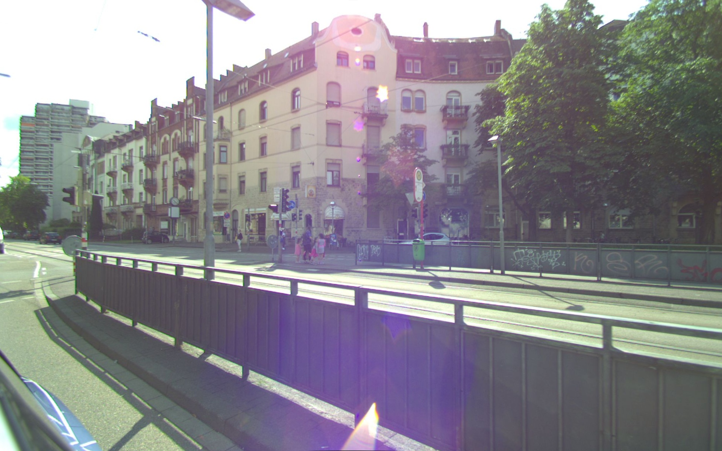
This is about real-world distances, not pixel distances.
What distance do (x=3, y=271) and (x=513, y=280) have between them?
18.7 metres

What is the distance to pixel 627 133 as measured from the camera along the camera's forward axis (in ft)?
57.3

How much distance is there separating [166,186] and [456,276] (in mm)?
50706

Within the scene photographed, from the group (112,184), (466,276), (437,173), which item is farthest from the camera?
(112,184)

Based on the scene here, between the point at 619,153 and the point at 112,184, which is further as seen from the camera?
the point at 112,184

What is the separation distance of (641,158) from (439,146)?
57.4 feet

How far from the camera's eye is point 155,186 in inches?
2137

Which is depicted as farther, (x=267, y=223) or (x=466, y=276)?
(x=267, y=223)

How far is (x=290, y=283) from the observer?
10.6 m

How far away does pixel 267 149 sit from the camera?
3657cm

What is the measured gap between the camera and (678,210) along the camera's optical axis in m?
30.2

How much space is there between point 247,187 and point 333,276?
94.7ft

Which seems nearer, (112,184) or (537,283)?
(537,283)

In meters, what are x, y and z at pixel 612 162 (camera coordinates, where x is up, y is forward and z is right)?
(2.83, 17.59, 12.07)

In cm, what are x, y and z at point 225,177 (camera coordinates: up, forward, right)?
(495, 4095, -1416)

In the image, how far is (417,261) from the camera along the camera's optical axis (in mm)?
13484

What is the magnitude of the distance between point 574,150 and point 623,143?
197 cm

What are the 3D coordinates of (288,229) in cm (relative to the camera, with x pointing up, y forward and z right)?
(-52, 3489, -620)

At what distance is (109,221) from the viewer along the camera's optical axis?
68.6 meters

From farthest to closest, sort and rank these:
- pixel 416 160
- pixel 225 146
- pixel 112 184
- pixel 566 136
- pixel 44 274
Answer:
pixel 112 184 → pixel 225 146 → pixel 416 160 → pixel 566 136 → pixel 44 274

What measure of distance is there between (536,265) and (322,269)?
718 cm

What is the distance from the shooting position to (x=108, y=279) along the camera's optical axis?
20.1 feet

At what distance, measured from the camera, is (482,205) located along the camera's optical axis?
1349 inches
